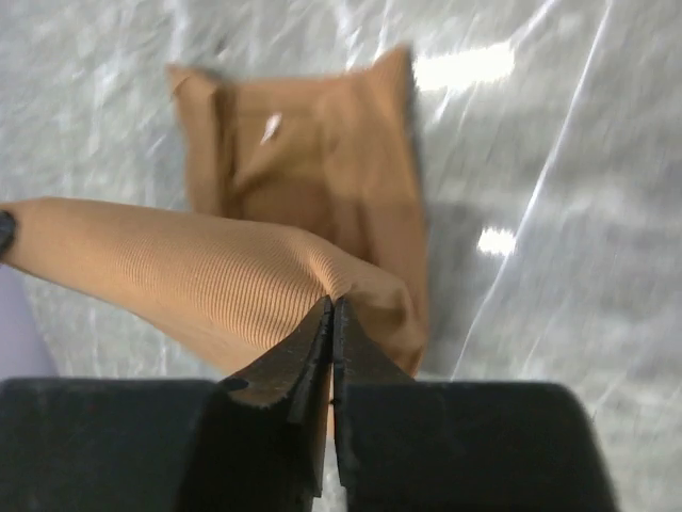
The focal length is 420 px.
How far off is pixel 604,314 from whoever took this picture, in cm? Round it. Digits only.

21

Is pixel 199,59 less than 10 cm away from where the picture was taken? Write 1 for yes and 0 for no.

0

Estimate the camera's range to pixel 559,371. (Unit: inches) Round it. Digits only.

9

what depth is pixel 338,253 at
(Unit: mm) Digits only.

159

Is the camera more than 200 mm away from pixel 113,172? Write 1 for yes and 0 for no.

1

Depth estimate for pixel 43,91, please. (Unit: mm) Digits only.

402

